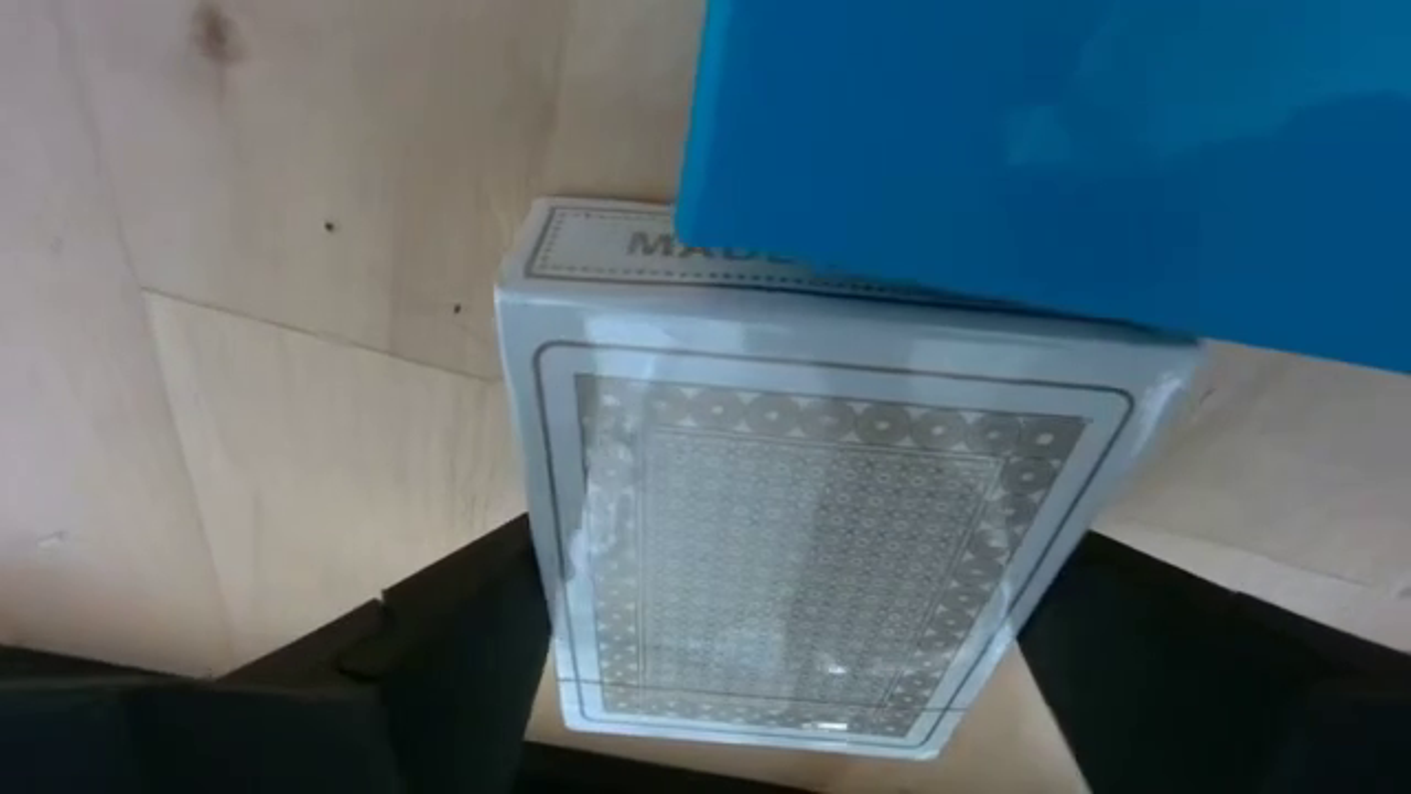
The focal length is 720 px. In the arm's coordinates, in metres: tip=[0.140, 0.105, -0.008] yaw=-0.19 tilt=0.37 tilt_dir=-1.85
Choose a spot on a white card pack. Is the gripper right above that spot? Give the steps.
White card pack: pixel (816, 530)
Where the gripper would land: (777, 529)
Error right in the image ≈ 0.003 m
Error up in the image ≈ 0.022 m
Image right, in the arm's axes = (cos(yaw), sin(yaw)) = (cos(-0.19), sin(-0.19)) = (0.982, -0.189)
Image up, in the arm's axes = (-sin(yaw), cos(yaw)) = (0.189, 0.982)
Move = error right × image right + error up × image up = 0.003 × (0.982, -0.189) + 0.022 × (0.189, 0.982) = (0.007, 0.021) m
Goal = tip + move = (0.140, 0.105) + (0.007, 0.021) = (0.147, 0.126) m
Length of the move = √(0.007² + 0.021²) = 0.022 m
Lined up (within 0.02 m)? 0.022 ≥ 0.02, so no
